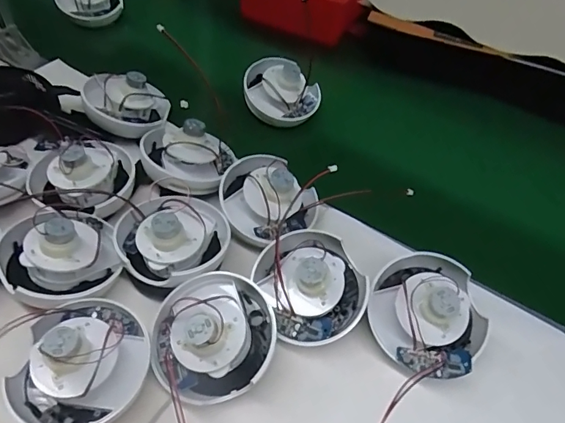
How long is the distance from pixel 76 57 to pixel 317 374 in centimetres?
69.1

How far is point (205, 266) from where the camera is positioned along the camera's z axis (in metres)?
0.40

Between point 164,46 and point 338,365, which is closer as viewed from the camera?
point 338,365

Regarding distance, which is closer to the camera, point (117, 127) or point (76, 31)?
point (117, 127)

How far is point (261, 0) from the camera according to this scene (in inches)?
29.71

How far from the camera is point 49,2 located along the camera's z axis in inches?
26.43

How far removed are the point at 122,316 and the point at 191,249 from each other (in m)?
0.08

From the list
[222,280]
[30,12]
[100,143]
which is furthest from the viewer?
[30,12]

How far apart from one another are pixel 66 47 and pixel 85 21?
8.8 cm

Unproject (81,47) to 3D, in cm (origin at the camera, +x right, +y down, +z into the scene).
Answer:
(-34.2, -27.9, 75.4)

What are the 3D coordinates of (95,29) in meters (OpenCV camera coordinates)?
(-0.302, -0.295, 0.717)

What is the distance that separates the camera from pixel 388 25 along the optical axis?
702 mm

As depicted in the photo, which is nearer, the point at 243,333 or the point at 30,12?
the point at 243,333

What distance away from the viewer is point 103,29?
0.72 meters

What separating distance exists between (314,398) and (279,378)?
1.35 inches

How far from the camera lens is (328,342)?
394 mm

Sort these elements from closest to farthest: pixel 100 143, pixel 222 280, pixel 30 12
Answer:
pixel 222 280, pixel 100 143, pixel 30 12

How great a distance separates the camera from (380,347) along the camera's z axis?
39.4 centimetres

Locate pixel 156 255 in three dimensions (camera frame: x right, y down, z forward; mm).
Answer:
(-114, 40, 402)

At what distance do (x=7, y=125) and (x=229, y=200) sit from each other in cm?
29.3

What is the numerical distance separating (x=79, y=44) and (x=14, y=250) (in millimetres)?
471

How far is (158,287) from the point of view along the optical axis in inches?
15.73

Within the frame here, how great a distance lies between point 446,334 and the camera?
382 mm
